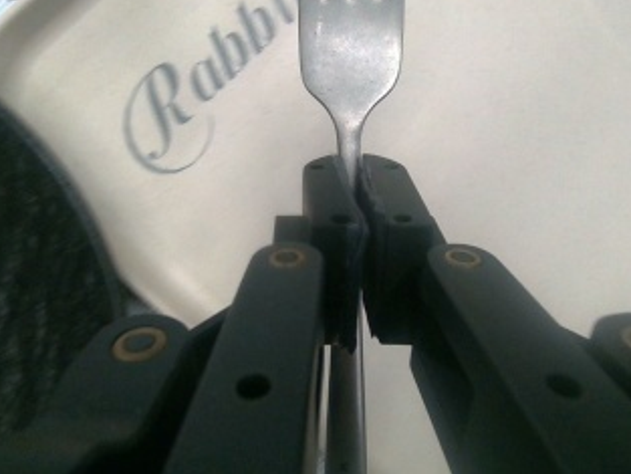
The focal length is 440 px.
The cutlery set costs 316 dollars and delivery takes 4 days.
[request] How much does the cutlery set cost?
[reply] 316 dollars
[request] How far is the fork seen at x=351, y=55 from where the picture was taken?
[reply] 11.6 cm.
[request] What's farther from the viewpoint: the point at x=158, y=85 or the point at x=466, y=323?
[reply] The point at x=158, y=85.
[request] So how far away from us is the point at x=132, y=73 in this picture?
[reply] 14.8 cm.
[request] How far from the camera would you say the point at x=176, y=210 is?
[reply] 15.1 cm.
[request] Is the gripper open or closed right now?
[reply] The gripper is closed on what it is holding.
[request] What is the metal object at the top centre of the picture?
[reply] A fork
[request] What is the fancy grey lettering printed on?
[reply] A smooth cream-coloured surface
